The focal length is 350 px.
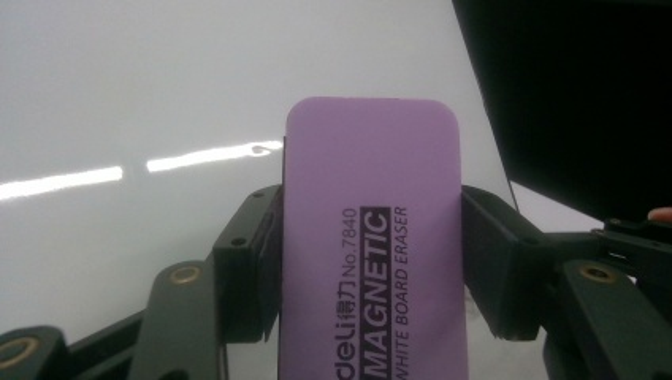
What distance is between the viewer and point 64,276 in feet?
0.457

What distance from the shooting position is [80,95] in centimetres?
15.6

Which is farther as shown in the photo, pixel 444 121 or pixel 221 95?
pixel 221 95

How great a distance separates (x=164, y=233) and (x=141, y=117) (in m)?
0.058

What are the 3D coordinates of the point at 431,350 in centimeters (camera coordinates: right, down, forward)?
(2.2, 3.7, 8.0)

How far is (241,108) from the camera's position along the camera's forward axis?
0.199 m

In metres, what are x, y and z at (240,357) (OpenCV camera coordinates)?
(-0.048, 0.083, 0.170)

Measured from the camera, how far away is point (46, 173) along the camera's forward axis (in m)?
0.143

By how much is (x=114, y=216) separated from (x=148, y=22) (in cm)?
10.3

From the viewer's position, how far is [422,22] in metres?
0.316

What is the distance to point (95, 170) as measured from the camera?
0.502 feet

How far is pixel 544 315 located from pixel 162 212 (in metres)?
0.159

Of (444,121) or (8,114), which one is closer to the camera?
(444,121)

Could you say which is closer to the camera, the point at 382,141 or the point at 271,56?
the point at 382,141

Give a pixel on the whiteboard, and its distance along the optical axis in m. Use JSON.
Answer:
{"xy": [118, 95], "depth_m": 0.165}

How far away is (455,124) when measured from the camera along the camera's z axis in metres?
0.089

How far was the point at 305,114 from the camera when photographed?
89 millimetres

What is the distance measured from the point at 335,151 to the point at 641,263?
0.591ft

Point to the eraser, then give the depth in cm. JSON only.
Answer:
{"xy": [373, 238], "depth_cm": 8.4}
